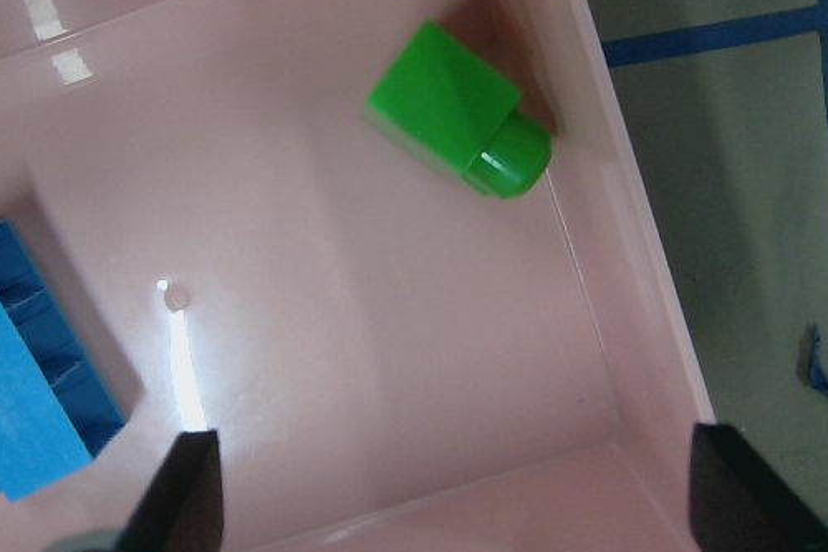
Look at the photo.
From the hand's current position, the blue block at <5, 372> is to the left.
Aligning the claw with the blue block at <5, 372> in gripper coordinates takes 15.1 centimeters to the left and 2.8 centimeters down.
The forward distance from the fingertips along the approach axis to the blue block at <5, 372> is 11.1 centimeters.
